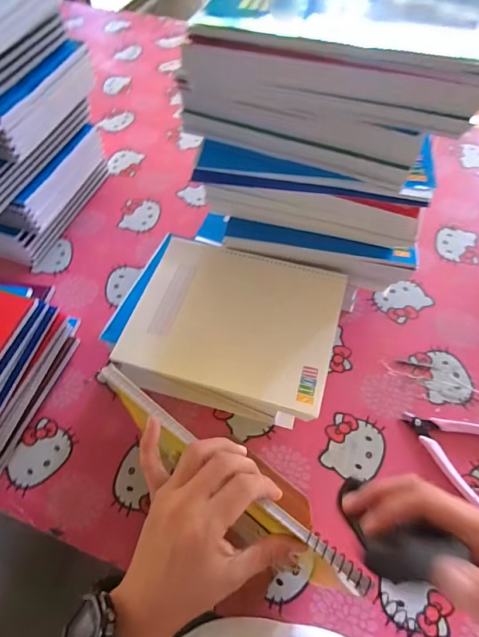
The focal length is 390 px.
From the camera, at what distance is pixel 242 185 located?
0.471m

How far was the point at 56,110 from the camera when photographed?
1.859ft

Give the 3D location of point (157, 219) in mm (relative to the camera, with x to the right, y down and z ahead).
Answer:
(-148, -177, 705)

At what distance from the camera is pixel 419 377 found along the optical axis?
1.762 feet

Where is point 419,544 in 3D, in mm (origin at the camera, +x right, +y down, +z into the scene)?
(96, 121, 207)

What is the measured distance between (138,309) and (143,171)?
0.399 metres

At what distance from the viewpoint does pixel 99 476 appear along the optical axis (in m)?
0.472

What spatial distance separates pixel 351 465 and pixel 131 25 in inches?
49.57

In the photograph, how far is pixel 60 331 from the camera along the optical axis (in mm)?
547

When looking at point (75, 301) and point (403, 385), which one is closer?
point (403, 385)

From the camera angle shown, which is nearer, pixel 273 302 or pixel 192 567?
pixel 192 567

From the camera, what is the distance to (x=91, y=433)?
50.2 centimetres

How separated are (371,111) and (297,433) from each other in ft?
1.199

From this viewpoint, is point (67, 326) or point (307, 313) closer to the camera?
point (307, 313)

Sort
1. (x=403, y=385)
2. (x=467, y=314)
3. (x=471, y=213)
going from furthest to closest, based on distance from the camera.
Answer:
(x=471, y=213), (x=467, y=314), (x=403, y=385)

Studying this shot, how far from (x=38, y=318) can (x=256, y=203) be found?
0.326m

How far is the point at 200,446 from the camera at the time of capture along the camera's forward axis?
0.898 feet

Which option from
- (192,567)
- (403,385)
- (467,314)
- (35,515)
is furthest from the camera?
(467,314)

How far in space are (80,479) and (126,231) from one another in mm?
410

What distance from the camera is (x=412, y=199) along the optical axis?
0.400 meters

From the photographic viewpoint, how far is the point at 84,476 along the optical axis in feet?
1.555

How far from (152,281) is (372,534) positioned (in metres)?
0.388

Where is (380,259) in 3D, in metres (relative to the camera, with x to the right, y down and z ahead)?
(0.187, -0.078, 0.521)
